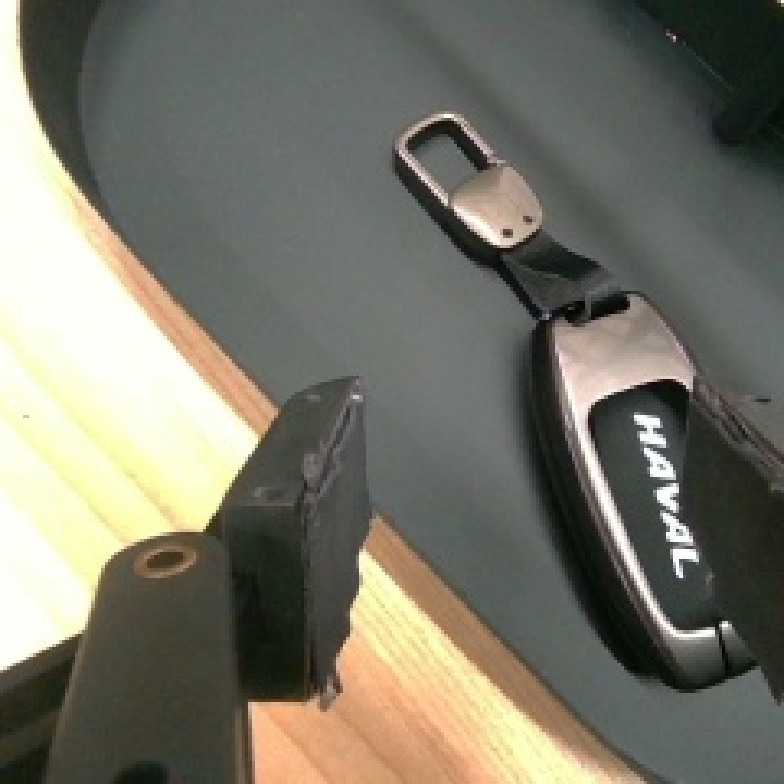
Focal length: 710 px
**Question:** If the arm was aimed at the car key at pixel x=612, y=367 but stopped at the metal clip, on which side of its target did it miss, left or right?
**Answer:** Left

**Question:** If you rotated the image a half turn, which side of the car key at pixel x=612, y=367 would the metal clip be on, left or right?
**Answer:** Right

**Question:** Sweeping a ruler's edge top-to-bottom across the picture, which object does it meet first, the car key at pixel x=612, y=367 or the metal clip?
**Answer:** The metal clip

